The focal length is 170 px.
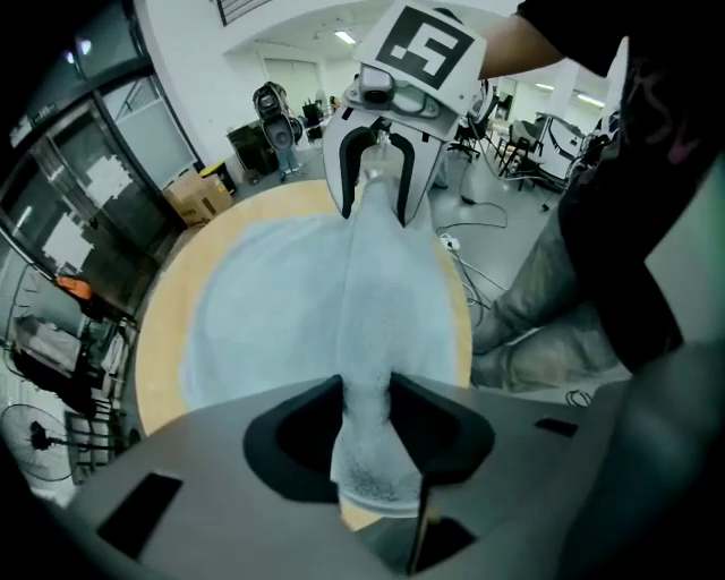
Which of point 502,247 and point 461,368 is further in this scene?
point 502,247

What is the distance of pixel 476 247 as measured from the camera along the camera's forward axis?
108.2 cm

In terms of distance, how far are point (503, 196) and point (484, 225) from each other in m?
0.720

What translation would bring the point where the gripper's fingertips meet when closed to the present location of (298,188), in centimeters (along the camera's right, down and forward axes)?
(-14.5, -27.6, 20.9)

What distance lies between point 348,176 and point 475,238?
1.334m

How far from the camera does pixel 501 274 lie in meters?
0.963

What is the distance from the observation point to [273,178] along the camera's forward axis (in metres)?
2.080

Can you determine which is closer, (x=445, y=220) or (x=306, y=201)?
(x=306, y=201)

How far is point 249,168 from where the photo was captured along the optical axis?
6.559 feet

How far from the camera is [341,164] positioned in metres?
0.140

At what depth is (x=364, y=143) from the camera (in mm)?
148

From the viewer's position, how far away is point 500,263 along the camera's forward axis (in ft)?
3.293

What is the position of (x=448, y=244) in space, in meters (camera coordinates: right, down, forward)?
(0.591, -0.336, 1.083)

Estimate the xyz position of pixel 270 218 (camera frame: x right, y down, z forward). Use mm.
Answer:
(-173, -140, 281)

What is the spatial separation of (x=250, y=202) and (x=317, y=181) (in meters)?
0.168

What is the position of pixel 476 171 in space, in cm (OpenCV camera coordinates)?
(143.1, -152.5, 164.0)

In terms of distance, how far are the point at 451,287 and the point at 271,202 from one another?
1.212ft

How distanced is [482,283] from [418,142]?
3.592ft

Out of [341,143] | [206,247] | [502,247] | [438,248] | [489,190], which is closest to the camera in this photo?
[341,143]

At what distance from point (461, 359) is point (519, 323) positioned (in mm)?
469

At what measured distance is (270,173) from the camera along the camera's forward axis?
85.75 inches

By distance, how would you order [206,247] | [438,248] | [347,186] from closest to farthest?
[347,186] → [438,248] → [206,247]

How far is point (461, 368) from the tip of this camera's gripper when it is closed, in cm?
8.5

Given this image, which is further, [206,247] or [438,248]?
[206,247]

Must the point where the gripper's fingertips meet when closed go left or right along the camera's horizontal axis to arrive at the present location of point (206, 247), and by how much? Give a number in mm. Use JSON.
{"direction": "left", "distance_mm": 333}

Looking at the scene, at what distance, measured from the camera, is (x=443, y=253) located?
0.189 meters
